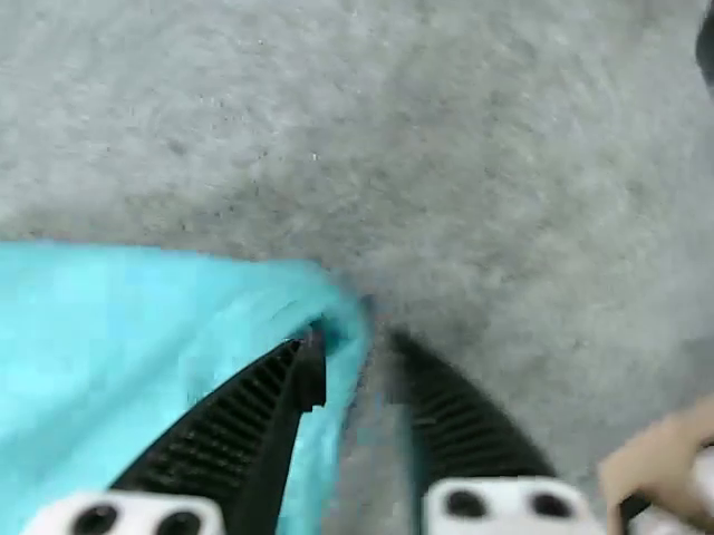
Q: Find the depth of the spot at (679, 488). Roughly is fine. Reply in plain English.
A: 9 in from the camera.
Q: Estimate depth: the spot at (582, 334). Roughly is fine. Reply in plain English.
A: 9 in.
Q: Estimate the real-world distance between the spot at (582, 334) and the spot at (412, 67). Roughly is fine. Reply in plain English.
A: approx 6 in
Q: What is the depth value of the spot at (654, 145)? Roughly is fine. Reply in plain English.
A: That's 10 in.
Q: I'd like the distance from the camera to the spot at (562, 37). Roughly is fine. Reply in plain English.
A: Its depth is about 10 in.
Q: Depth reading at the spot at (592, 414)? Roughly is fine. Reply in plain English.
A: Depth: 9 in.
